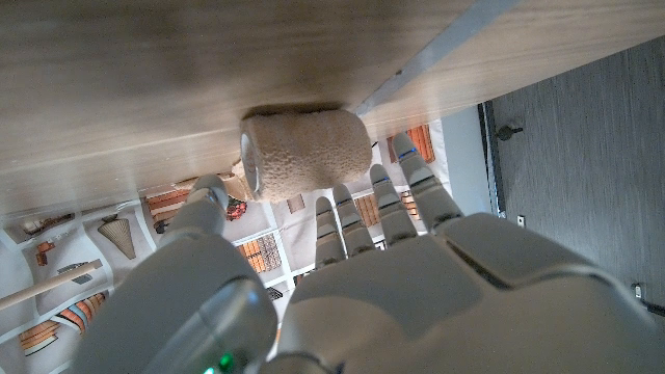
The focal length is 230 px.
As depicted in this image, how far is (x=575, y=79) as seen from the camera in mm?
1109

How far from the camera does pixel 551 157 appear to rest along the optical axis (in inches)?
50.46

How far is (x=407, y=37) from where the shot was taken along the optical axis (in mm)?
87

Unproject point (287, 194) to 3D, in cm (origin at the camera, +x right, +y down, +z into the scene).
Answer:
(-2.4, 0.1, 14.0)

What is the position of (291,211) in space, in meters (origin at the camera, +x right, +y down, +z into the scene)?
(-0.120, 0.057, 0.769)

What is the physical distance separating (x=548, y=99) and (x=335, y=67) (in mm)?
1677

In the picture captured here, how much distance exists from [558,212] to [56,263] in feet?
7.157

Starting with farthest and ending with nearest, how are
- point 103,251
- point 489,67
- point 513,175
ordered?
1. point 513,175
2. point 103,251
3. point 489,67

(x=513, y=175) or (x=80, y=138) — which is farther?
(x=513, y=175)

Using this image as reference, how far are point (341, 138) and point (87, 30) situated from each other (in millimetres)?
109

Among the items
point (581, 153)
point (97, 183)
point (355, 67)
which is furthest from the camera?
point (581, 153)

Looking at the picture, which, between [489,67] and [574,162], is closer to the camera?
[489,67]

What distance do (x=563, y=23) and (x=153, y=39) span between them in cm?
16.9

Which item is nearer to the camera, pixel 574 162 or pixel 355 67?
pixel 355 67

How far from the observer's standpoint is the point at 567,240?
4.247 feet

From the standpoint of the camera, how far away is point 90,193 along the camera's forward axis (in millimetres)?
344

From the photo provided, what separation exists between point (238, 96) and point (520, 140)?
182.1cm

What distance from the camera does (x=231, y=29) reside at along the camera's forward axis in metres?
0.061

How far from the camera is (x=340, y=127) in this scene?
0.474 ft

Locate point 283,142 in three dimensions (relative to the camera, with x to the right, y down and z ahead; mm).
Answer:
(-24, -25, 124)

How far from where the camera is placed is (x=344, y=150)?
0.142m

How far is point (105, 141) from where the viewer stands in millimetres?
124

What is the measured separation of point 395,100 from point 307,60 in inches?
4.46
